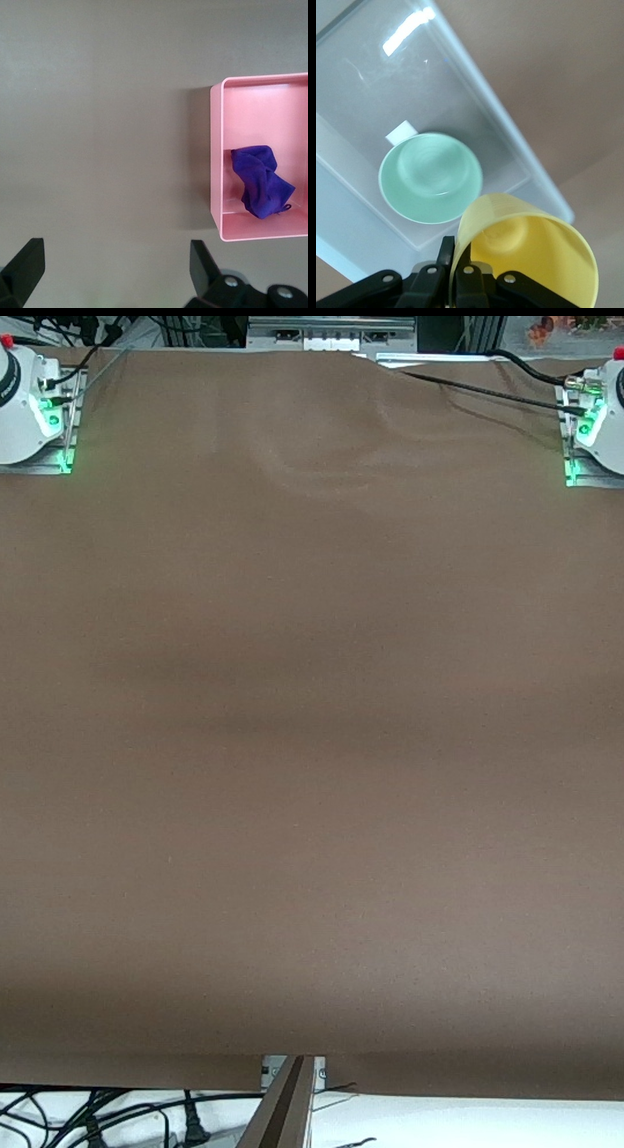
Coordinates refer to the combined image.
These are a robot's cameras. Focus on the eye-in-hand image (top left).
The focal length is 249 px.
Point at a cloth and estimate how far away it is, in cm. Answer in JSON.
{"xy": [260, 179], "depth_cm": 52.9}
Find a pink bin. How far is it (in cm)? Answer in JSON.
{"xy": [214, 160], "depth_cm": 52.4}
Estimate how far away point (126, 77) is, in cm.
52.5
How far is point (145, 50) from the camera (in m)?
0.513
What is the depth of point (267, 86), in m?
0.530
